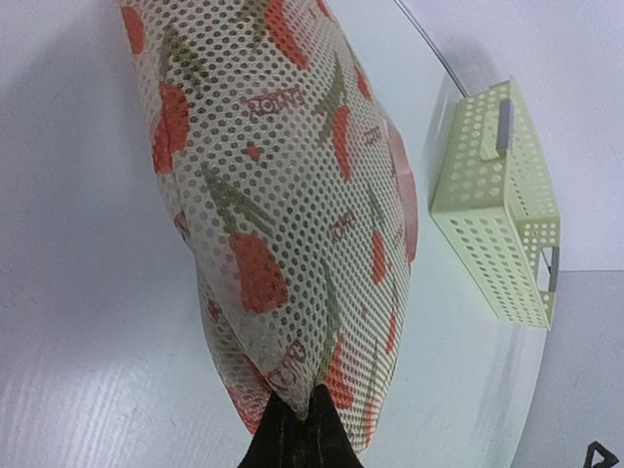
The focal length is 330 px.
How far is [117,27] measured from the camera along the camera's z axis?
0.141m

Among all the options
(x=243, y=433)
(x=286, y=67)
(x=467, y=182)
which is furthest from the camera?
(x=467, y=182)

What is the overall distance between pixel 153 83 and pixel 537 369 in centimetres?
92.0

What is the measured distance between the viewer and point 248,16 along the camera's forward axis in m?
0.092

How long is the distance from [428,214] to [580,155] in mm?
399

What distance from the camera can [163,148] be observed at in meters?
0.086

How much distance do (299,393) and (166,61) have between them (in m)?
0.100

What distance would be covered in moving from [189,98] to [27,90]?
111mm

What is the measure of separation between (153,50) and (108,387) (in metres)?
0.149

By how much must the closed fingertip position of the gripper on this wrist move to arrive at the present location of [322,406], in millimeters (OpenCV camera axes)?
(6, -7, -15)

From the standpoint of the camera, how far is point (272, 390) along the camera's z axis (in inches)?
3.30

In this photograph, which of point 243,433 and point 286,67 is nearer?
point 286,67

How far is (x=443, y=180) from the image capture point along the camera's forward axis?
314 mm

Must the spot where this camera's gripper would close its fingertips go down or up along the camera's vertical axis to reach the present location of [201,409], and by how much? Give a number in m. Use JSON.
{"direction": "down", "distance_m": 0.047}

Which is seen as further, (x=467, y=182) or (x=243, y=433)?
(x=467, y=182)

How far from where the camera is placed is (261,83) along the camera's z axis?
93 millimetres

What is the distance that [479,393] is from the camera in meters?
0.389

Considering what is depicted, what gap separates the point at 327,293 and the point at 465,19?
433 mm

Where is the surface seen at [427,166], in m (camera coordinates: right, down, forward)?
(0.123, -0.062, 0.314)

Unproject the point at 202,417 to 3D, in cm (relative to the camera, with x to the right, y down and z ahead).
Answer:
(-5.7, 10.6, 16.1)

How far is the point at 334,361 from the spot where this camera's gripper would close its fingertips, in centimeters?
1.6

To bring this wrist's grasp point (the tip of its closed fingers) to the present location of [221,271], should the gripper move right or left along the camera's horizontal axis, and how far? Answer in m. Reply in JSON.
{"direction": "left", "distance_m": 0.020}

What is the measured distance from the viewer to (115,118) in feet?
0.470

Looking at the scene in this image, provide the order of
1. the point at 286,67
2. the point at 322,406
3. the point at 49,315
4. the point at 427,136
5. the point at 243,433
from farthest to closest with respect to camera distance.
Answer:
the point at 427,136, the point at 243,433, the point at 49,315, the point at 286,67, the point at 322,406

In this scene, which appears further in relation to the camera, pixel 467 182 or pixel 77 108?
pixel 467 182

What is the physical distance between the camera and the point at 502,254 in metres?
0.293

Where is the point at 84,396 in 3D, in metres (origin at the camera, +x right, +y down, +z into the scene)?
(-0.107, 0.081, 0.124)
